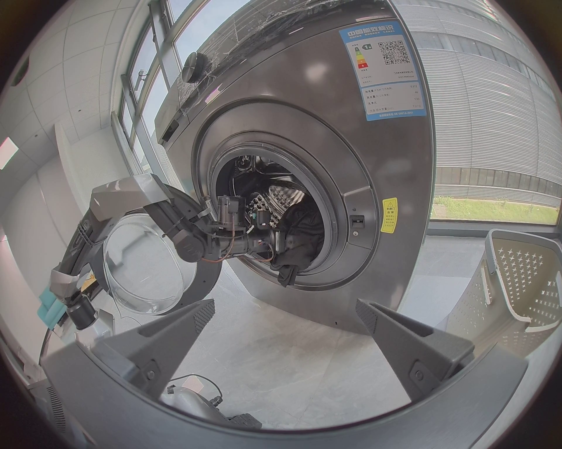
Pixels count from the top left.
What's the extra depth of the spot at (x=241, y=298) beyond the spot at (x=209, y=181)? Report lengths in meters. A rough figure will do.
0.38m
What's the extra depth of the rubber lip @ (x=334, y=234) beyond the spot at (x=382, y=216)? Report lengths in meters. A rough figure will do.
0.06m
What's the extra depth of the spot at (x=158, y=233) beyond the spot at (x=379, y=246)? Report lengths in meters. A rough figure will do.
0.12m
